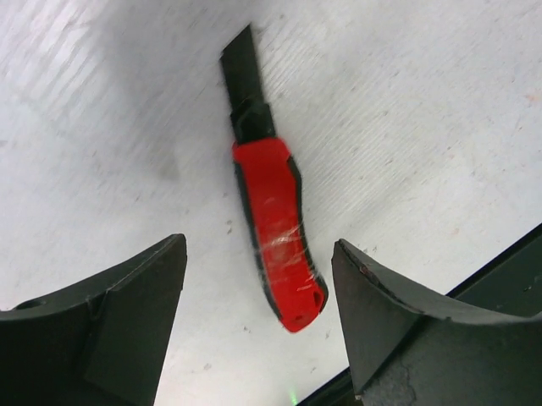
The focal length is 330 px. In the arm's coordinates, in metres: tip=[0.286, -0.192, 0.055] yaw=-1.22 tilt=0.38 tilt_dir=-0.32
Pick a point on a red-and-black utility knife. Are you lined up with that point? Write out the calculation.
Red-and-black utility knife: pixel (268, 173)
Going straight down, the gripper lands at: (244, 203)
Gap right in the image ≈ 0.013 m
Gap up in the image ≈ 0.017 m
Image right, in the arm's axes = (cos(yaw), sin(yaw)) = (cos(-1.22), sin(-1.22)) = (0.344, -0.939)
Image up, in the arm's axes = (-sin(yaw), cos(yaw)) = (0.939, 0.344)
Move = gap right · image right + gap up · image up = 0.013 · (0.344, -0.939) + 0.017 · (0.939, 0.344) = (0.020, -0.006) m
Target = tip + move = (0.286, -0.192) + (0.020, -0.006) = (0.306, -0.198) m
Length of the move = √(0.020² + (-0.006)²) = 0.021 m
Lined up (within 0.02 m)? 0.021 ≥ 0.02, so no
